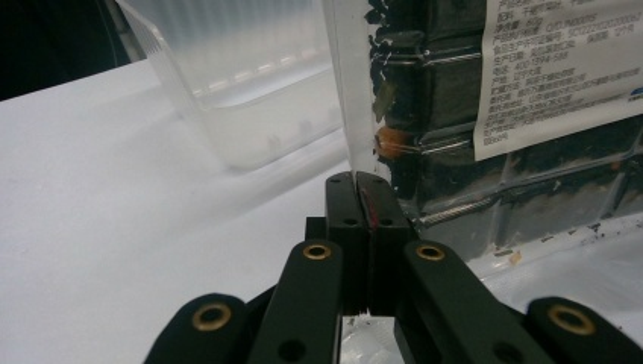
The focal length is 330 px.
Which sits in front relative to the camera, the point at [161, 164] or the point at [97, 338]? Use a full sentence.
Looking at the point at [161, 164] and the point at [97, 338], what sits nearer the lens is the point at [97, 338].

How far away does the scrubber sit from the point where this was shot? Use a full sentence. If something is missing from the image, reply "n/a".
n/a

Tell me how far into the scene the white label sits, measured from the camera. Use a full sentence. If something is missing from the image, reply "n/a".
Along the camera's viewing axis, the white label is 9.1 cm out.

